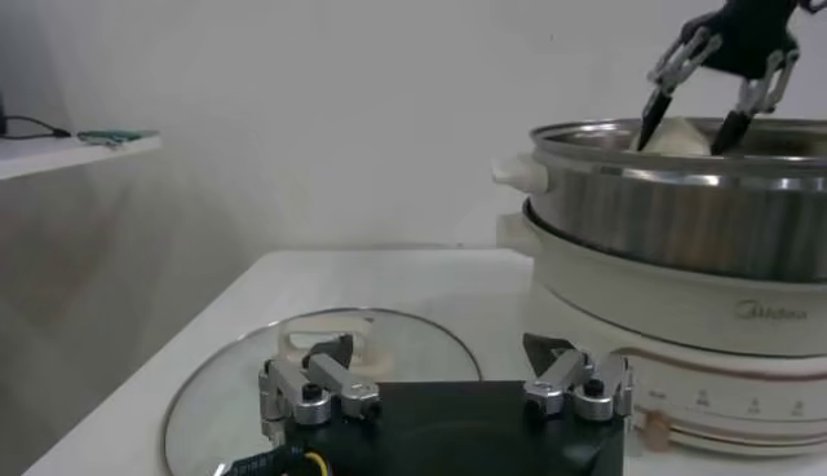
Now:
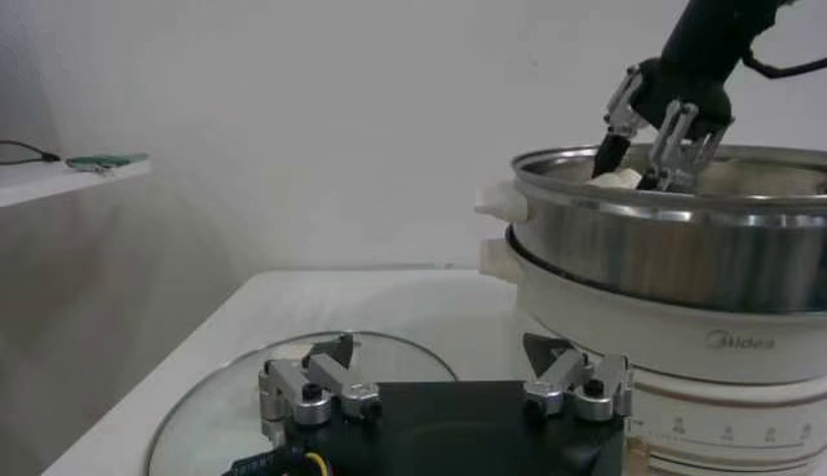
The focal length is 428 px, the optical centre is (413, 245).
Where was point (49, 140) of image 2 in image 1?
[60, 117]
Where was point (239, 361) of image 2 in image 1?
[253, 336]
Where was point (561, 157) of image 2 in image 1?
[580, 131]
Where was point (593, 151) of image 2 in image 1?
[615, 125]
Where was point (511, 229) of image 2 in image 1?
[528, 203]
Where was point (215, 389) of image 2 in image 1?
[228, 363]
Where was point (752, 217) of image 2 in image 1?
[785, 181]
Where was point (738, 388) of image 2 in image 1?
[765, 360]
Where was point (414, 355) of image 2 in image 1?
[427, 331]
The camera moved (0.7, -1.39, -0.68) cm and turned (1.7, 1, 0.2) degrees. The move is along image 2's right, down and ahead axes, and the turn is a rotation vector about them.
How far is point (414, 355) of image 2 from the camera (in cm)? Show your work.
In image 1: (427, 331)
Lens distortion: small
With the camera's turn undone = (427, 331) rotated by (-1.7, -1, -0.2) degrees = (420, 344)
Shift in y = 344 - 355 = -11 px
Pixels from centre = 344 - 245 = 99 px
Depth = (focal length × move down - pixels from centre × move ahead) / shift = (428 × (-1.39) - 99 × (-0.68)) / (-11) = (-594.92 - (-67.32)) / (-11) = -527.6 / (-11) = 48.0 cm
